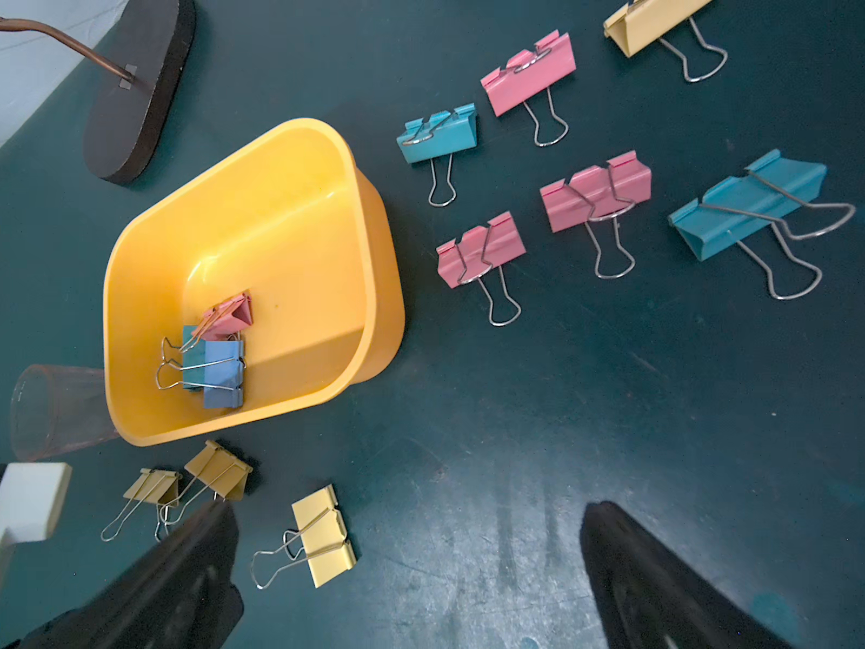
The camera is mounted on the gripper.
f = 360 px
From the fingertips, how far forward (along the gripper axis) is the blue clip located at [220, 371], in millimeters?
184 mm
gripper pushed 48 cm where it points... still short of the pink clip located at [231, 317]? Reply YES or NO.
NO
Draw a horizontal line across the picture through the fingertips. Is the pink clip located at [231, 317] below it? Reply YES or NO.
NO
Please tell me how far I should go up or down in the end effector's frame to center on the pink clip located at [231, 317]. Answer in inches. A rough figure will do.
2 in down
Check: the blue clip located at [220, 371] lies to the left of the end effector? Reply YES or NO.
YES
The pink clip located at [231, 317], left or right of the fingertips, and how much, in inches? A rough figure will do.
6 in left
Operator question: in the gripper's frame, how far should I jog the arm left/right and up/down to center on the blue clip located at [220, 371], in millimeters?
149 mm left and 82 mm down
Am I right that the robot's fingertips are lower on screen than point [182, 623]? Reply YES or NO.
NO
